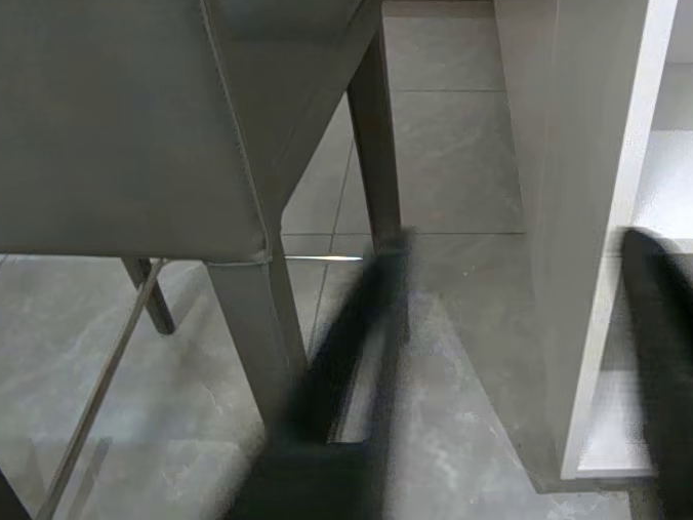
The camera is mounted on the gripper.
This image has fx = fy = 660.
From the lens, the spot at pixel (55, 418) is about 1029 mm away.
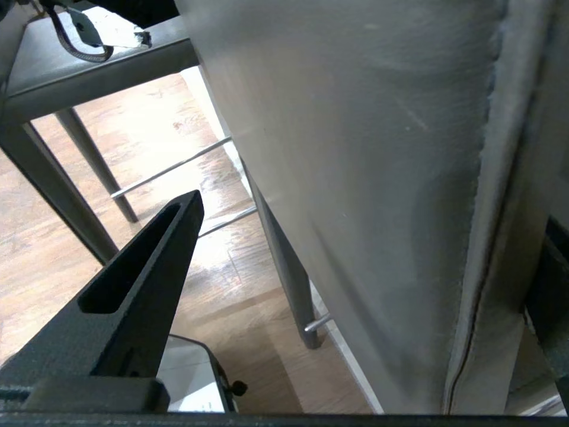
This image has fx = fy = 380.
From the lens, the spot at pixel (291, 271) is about 589 mm away.
